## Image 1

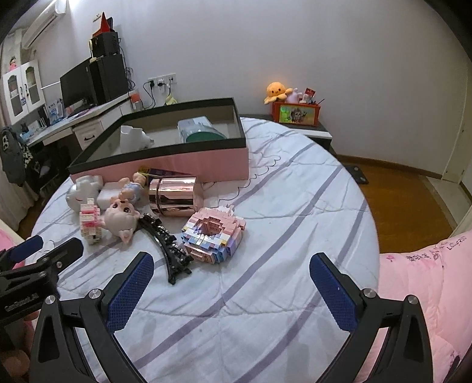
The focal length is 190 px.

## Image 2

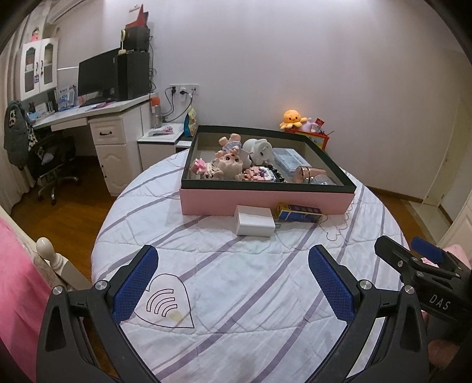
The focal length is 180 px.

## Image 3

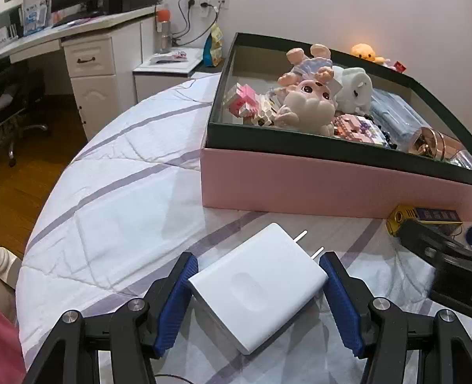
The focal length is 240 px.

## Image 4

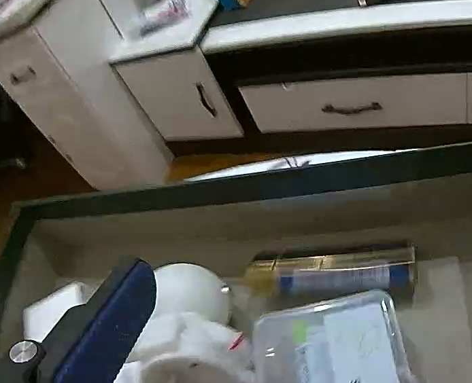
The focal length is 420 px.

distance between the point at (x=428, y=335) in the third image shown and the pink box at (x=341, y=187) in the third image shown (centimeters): 9.6
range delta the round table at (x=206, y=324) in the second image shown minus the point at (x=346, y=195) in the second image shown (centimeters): -12.3
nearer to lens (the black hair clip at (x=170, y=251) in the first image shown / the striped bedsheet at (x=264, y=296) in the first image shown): striped bedsheet
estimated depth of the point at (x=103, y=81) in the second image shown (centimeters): 102.3
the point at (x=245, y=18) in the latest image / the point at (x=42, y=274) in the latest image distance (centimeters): 93.1
